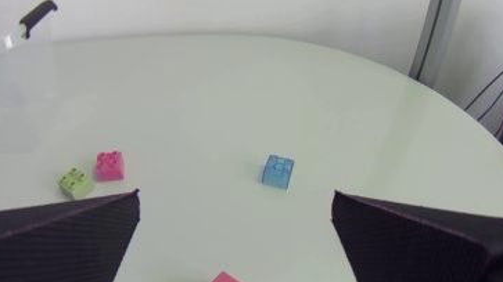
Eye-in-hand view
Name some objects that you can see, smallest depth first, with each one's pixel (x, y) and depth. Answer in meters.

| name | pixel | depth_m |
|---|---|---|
| light green toy brick | [75, 184] | 0.318 |
| pink toy brick | [108, 166] | 0.349 |
| blue toy brick | [277, 172] | 0.361 |

